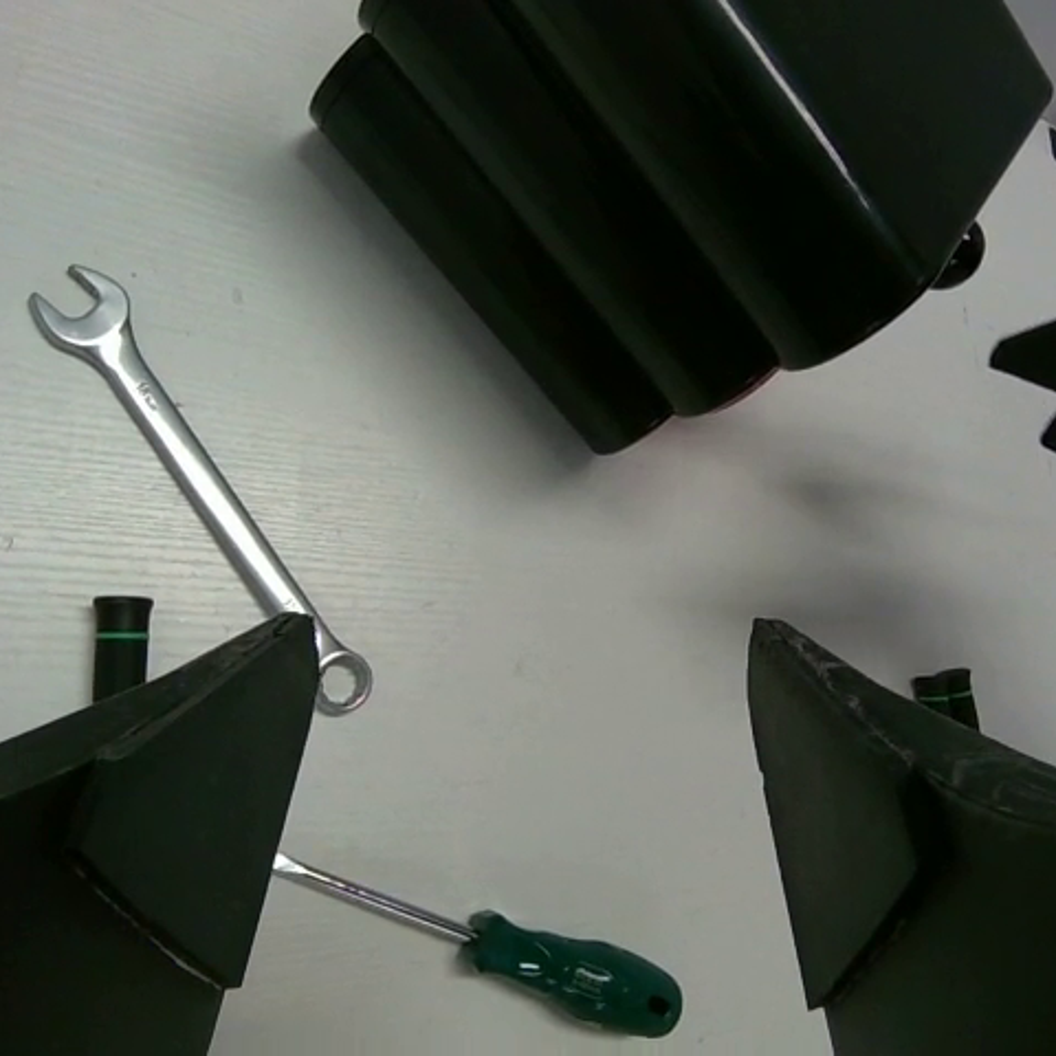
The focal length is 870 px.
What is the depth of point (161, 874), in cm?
9.4
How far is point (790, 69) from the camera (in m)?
0.26
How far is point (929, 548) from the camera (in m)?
0.55
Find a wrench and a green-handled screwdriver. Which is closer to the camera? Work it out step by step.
Wrench: pixel (100, 339), depth ~ 30.6 cm
Green-handled screwdriver: pixel (608, 988), depth ~ 34.2 cm
Comparison: 30.6 < 34.2
Closer to the camera: wrench
